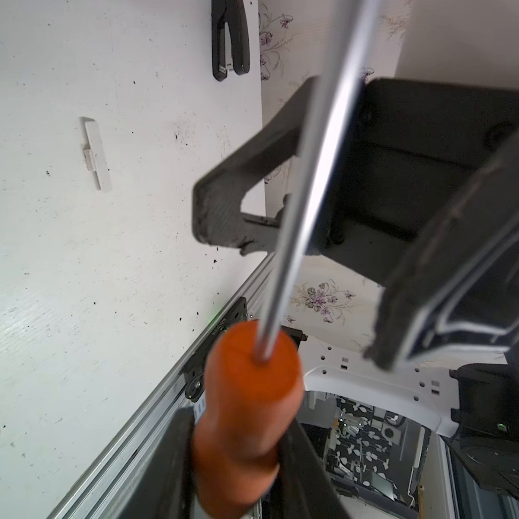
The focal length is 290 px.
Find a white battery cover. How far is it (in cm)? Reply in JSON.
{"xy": [95, 153], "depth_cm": 25.7}
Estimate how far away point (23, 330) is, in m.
0.22
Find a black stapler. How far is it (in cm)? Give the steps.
Position in the image: (240, 45)
Edges: (211, 40), (249, 40)
Size in pixels = 249 − 211 = 38 px
Actual size ≈ 5.2 cm
Distance from the camera = focal length × actual size ÷ size in pixels = 290 × 5.2 ÷ 38 = 39.7 cm
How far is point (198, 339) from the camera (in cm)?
45.8
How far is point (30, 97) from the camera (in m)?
0.21
